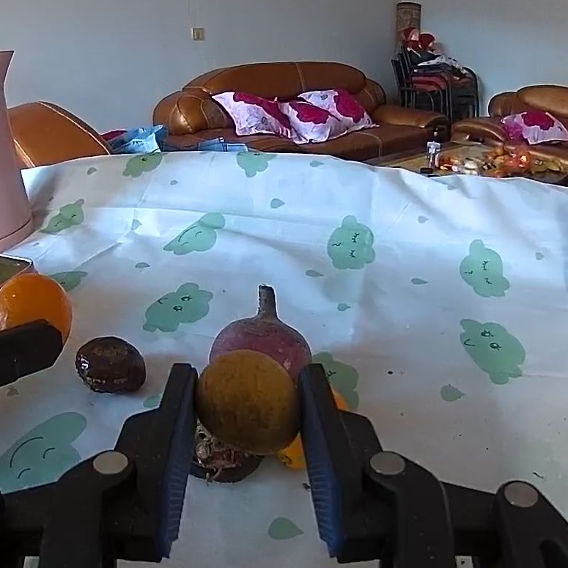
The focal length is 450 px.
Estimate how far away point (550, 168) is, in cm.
182.1
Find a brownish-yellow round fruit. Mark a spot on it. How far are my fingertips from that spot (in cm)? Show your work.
Where the fingertips would meet: pixel (247, 384), depth ≈ 12.9 cm
Brownish-yellow round fruit: pixel (248, 402), depth ≈ 10.7 cm
Forward = object depth - fingertip depth = 10.7 - 12.9 = -2.2 cm
Right of the fingertips ≈ 0.0 cm
Down from the fingertips ≈ -0.1 cm
Total distance = sqrt(forward^2 + right^2 + down^2) = sqrt((-2.2)^2 + 0.0^2 + (-0.1)^2) = 2.2 cm
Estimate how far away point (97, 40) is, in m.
2.378
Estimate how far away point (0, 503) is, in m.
0.062
